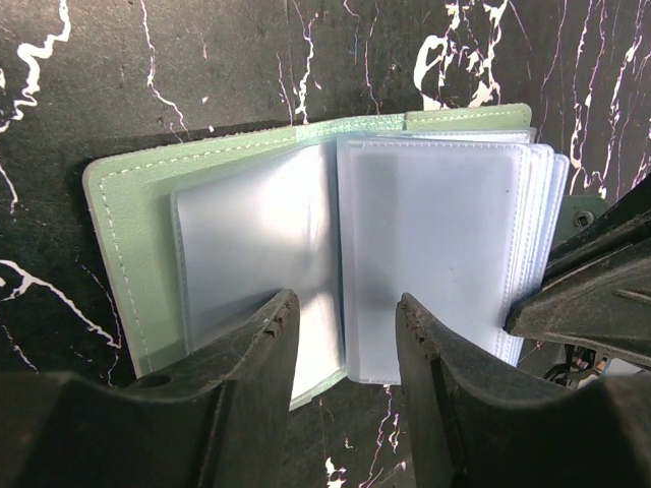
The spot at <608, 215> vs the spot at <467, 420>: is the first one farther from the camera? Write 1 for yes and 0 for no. 1
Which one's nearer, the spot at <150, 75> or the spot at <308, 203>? the spot at <150, 75>
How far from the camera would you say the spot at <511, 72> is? about 196 mm
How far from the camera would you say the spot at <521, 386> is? about 69 mm
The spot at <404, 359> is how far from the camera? about 118 mm
